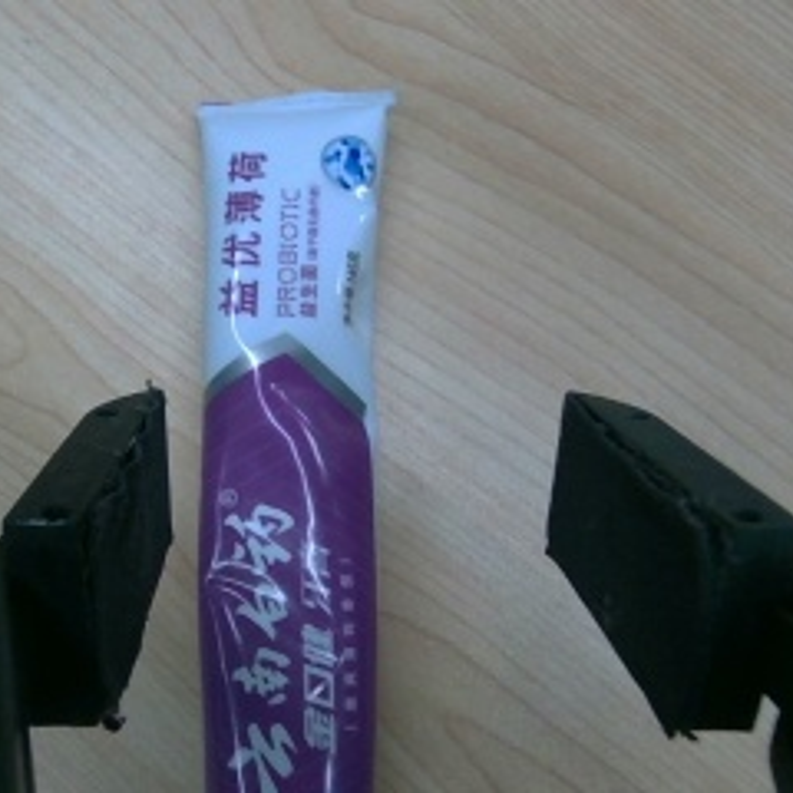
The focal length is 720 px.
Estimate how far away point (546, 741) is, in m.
0.151
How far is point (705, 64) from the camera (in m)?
0.179
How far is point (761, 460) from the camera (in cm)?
16.3
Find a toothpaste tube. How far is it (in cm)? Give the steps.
Position in the image: (292, 147)
Opposite edges: (206, 442), (371, 442)
Span in the image = 371 - 206 = 165 px
Physical span ~ 3.4 cm
Distance = focal length * physical span / span in the image = 720 * 3.4 / 165 = 14.8 cm
